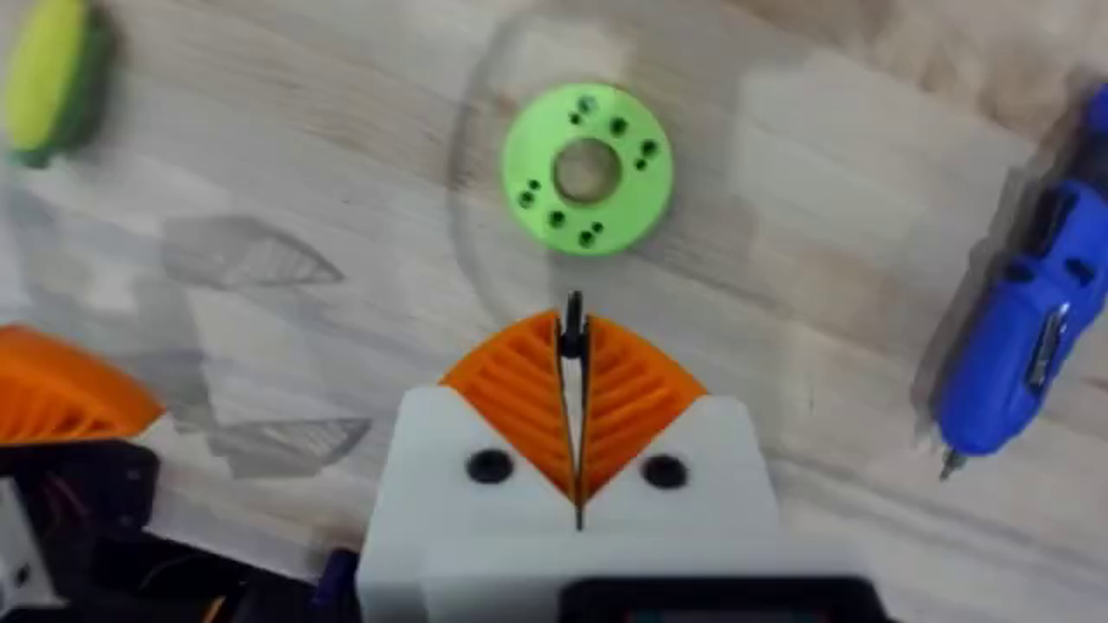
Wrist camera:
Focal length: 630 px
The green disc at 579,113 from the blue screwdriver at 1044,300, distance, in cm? 25.5
